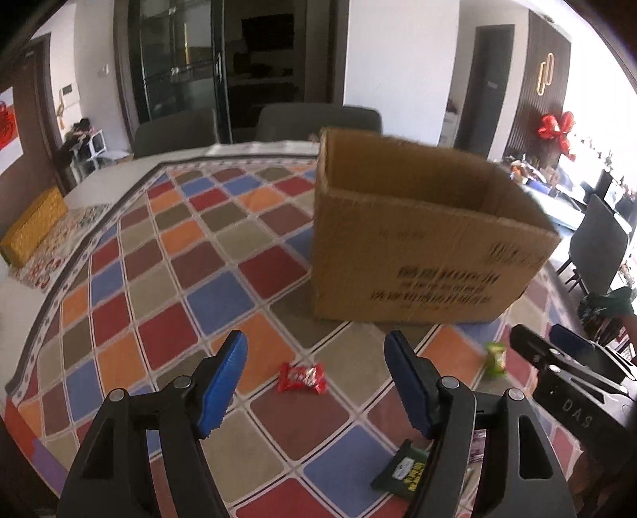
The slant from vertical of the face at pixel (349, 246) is 2 deg.
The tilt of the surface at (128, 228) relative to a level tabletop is 0 deg.
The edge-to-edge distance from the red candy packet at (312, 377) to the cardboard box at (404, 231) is 0.049 meters.
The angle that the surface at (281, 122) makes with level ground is 65 deg.
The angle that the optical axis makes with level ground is 45 deg.
